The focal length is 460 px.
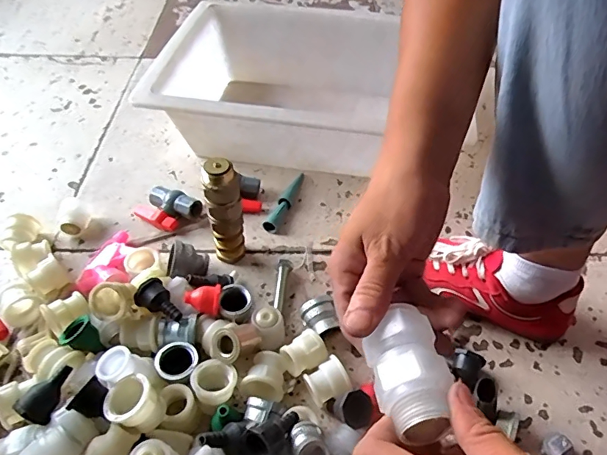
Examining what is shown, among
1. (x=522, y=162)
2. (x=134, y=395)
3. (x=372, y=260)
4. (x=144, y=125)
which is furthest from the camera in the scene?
(x=144, y=125)

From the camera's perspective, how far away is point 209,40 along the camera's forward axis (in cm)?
81.1

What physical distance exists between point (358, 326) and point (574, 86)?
0.602ft

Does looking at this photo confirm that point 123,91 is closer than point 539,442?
No

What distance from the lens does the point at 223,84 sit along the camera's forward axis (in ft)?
2.85

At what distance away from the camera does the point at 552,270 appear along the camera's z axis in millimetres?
442

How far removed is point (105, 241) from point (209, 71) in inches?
15.01

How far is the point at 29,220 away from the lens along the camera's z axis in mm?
594

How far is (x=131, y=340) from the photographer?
481 mm

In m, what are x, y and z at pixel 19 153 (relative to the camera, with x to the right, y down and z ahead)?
(-0.443, -0.116, 0.741)

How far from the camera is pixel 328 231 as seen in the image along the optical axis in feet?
2.07

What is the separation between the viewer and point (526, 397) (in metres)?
0.48

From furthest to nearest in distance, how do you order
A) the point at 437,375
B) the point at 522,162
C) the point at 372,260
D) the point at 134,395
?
1. the point at 134,395
2. the point at 522,162
3. the point at 372,260
4. the point at 437,375

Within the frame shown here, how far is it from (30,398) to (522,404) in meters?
0.48

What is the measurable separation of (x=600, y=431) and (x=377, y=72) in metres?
0.65

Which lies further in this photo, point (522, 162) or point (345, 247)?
point (522, 162)

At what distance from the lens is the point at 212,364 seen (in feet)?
1.52

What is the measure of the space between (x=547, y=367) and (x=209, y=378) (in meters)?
0.37

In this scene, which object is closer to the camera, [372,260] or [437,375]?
[437,375]

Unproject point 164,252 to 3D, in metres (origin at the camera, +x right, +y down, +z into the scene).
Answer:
(-0.179, 0.032, 0.602)

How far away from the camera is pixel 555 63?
0.863 feet

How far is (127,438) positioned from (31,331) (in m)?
0.21

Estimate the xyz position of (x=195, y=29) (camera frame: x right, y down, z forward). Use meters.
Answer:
(-0.175, -0.323, 0.770)
